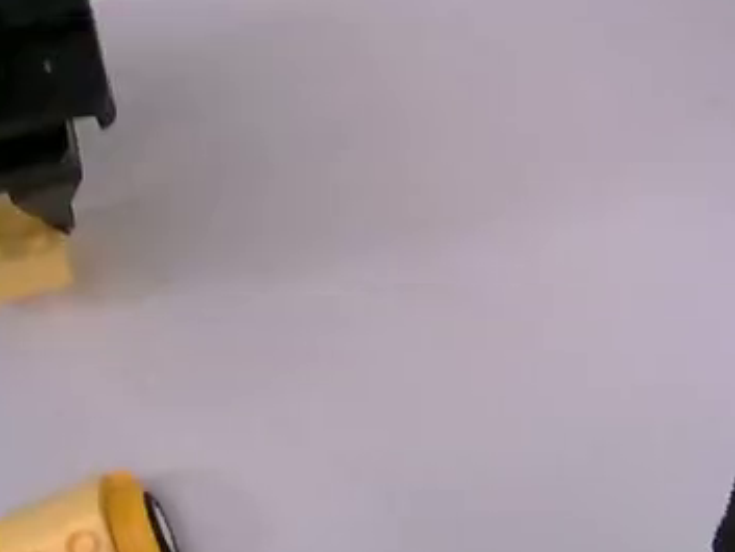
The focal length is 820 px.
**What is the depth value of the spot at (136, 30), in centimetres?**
37.6 cm

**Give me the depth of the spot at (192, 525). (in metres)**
0.285 m

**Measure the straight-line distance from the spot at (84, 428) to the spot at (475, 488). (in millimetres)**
143 mm

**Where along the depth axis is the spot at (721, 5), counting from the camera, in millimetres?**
401 mm

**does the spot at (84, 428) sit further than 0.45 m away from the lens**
nope

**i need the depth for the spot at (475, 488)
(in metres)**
0.295 m

